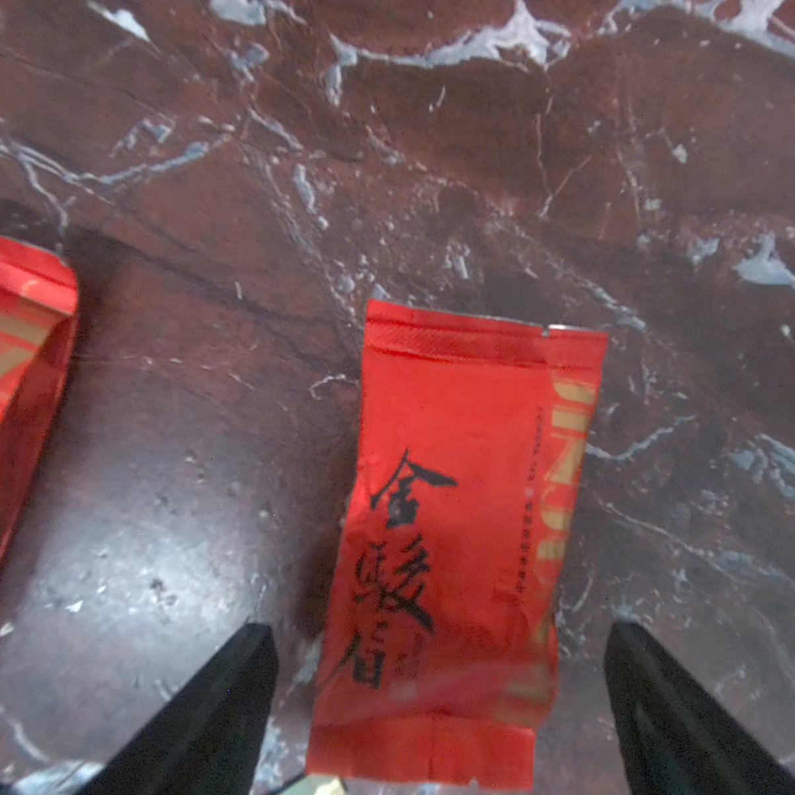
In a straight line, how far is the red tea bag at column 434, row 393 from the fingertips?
0.051 m
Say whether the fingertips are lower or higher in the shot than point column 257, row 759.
higher
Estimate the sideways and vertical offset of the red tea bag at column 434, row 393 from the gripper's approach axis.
0.002 m left / 0.047 m up
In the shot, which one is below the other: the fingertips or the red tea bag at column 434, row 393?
the fingertips
